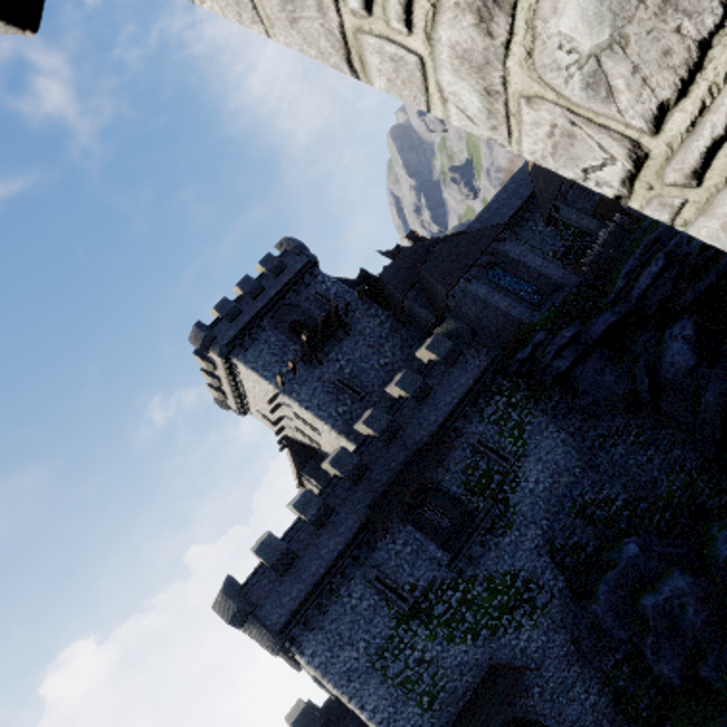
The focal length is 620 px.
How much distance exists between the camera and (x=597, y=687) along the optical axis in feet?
95.3

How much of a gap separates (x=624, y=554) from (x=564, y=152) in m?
31.1

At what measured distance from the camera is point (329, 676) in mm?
28612

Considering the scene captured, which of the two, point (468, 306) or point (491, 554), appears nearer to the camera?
point (491, 554)

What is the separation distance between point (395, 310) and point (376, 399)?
6.95 m

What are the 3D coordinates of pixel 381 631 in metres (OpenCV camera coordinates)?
(0.73, 13.00, 29.64)

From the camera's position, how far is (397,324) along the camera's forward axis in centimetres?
4489

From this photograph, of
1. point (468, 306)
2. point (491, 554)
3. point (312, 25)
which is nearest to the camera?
point (312, 25)

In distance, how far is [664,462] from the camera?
33.8 meters

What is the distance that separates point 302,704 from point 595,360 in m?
24.4

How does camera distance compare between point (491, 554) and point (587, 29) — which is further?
point (491, 554)

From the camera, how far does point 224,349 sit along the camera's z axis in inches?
1686

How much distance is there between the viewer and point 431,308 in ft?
139

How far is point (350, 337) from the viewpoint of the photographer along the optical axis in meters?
44.2

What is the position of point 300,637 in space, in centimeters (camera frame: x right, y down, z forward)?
(-315, 1334, 2928)

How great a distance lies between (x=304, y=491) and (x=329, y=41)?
30.8 metres

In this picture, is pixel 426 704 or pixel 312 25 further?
pixel 426 704

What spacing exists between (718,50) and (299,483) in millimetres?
46920

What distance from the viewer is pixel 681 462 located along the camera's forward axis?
33704 mm

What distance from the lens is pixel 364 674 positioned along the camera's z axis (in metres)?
28.7

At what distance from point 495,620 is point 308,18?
31.8m

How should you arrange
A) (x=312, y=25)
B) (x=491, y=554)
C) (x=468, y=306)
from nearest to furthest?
(x=312, y=25)
(x=491, y=554)
(x=468, y=306)

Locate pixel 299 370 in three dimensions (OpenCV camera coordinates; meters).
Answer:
(-4.71, 0.54, 42.79)
